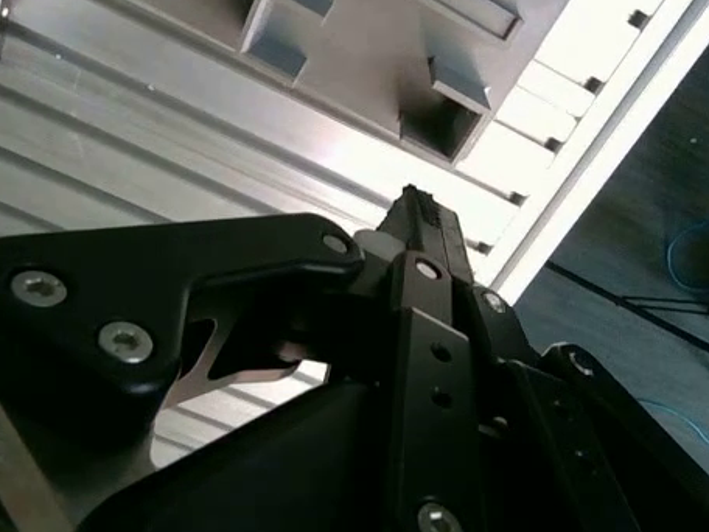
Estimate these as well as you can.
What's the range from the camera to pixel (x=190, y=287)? about 8.8 cm
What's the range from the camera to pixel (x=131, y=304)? about 8.0 cm
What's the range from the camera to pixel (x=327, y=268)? about 10.7 cm
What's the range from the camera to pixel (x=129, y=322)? about 7.8 cm
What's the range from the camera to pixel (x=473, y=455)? about 7.7 cm
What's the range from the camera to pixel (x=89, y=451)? about 7.4 cm
